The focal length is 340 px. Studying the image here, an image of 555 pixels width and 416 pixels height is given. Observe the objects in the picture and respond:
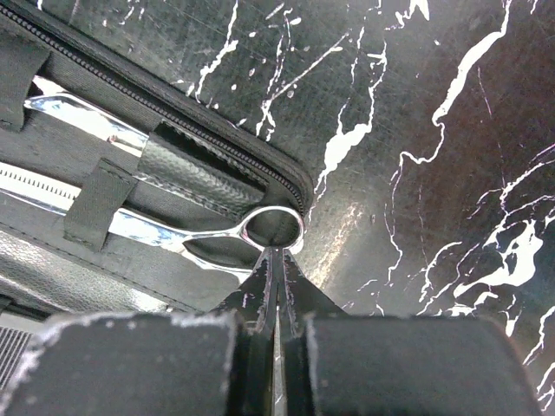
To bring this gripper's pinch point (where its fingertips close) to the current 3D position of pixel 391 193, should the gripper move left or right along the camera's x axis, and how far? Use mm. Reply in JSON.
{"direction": "right", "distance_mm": 58}

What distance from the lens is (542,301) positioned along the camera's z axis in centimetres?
20.2

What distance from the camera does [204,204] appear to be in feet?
0.511

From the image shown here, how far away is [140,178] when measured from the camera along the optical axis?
15.0 cm

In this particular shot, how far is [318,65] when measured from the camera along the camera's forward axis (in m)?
0.151

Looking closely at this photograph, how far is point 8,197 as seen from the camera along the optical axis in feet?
0.481

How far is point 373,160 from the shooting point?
0.166 metres

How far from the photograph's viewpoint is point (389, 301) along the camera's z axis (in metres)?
0.191

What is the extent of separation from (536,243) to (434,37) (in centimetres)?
12.8

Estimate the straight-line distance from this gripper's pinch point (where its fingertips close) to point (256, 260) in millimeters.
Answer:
22

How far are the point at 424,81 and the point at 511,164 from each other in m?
0.066

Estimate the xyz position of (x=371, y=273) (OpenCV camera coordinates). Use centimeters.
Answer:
(4.9, 3.4, 18.4)

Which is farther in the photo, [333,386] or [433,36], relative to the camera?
[433,36]

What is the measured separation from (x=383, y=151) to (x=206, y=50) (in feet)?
0.306

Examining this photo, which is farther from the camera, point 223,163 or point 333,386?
point 223,163

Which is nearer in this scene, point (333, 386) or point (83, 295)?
point (333, 386)

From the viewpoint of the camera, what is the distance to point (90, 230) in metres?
0.148

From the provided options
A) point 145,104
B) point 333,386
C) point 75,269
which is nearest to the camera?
point 333,386

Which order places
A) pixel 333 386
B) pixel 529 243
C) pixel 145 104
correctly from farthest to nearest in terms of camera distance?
pixel 529 243, pixel 145 104, pixel 333 386

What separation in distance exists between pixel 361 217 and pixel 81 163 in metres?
0.133

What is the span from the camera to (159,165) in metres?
0.144

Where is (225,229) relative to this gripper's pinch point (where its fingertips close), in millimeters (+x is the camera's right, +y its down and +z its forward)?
(-24, -11, 9)

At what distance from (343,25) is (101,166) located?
0.402 ft

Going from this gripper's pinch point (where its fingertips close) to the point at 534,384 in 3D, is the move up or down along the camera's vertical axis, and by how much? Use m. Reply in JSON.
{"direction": "down", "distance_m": 0.094}

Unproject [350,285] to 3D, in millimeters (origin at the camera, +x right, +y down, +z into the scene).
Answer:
(38, 40, 185)

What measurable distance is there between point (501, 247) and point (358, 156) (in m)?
0.101

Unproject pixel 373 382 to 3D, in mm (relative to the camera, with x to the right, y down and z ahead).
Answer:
(8, 15, 30)
